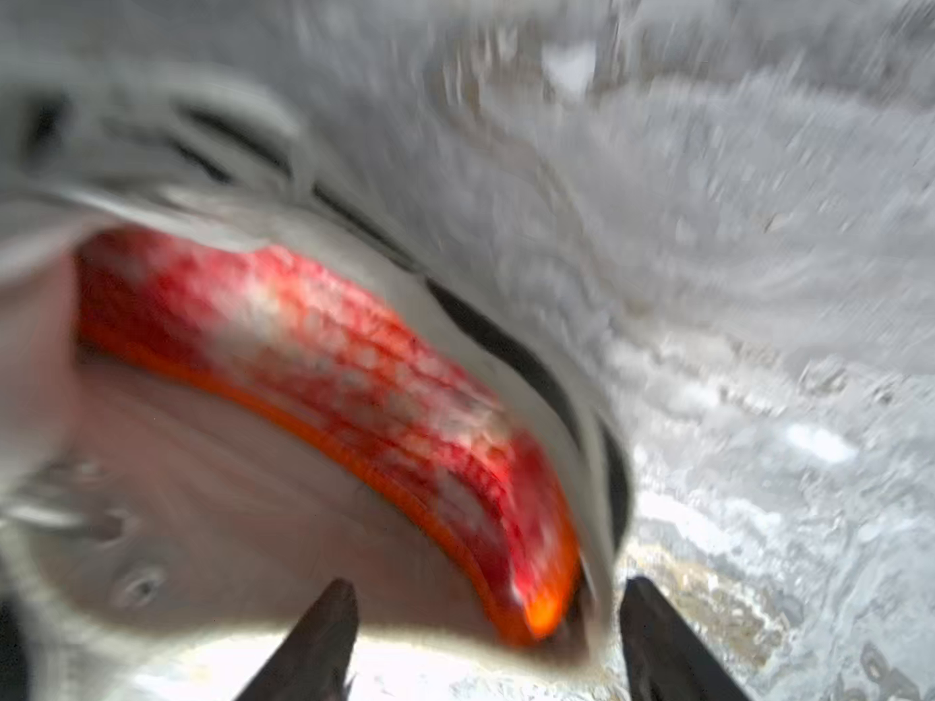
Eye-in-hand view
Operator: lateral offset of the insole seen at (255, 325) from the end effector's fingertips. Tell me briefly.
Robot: From here, 9.1cm left.
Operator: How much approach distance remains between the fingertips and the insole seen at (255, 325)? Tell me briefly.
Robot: Close to 9.3cm.
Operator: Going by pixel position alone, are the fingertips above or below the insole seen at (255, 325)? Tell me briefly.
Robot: The fingertips appear below the insole seen at (255, 325) in the picture.
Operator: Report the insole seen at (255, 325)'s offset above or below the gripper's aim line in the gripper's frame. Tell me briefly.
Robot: Estimate: 1.9cm up.
